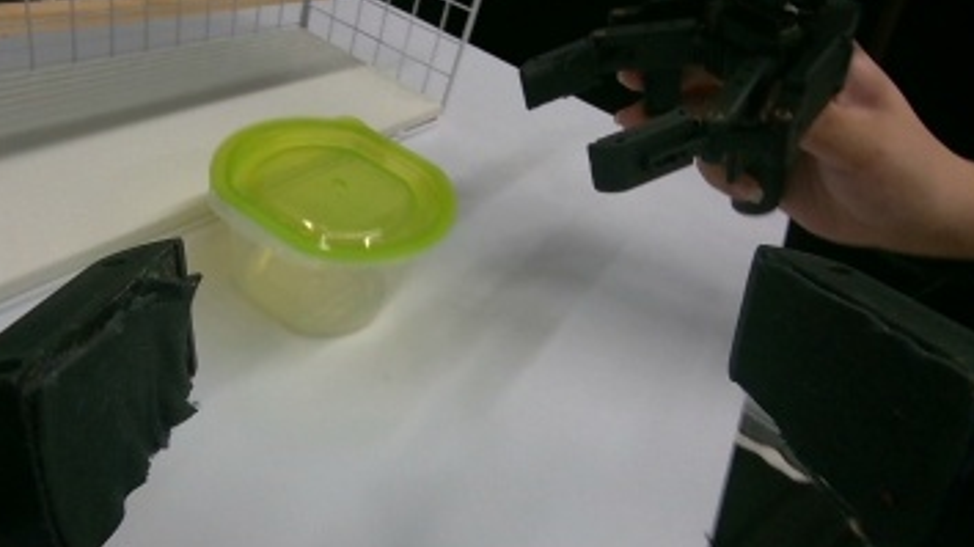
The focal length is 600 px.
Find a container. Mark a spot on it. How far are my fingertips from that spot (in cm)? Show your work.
Where the fingertips would meet: at (458, 287), depth ≈ 11.4 cm
Container: at (331, 202), depth ≈ 25.1 cm
Forward = object depth - fingertip depth = 25.1 - 11.4 = 13.7 cm
Right of the fingertips ≈ -4.1 cm
Down from the fingertips ≈ -2.7 cm
Straight-line distance = √(forward² + right² + down²) = √(13.7² + (-4.1)² + (-2.7)²) = 14.6 cm
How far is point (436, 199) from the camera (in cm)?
27.0
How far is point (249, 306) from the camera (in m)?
0.28
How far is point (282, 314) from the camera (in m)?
0.27
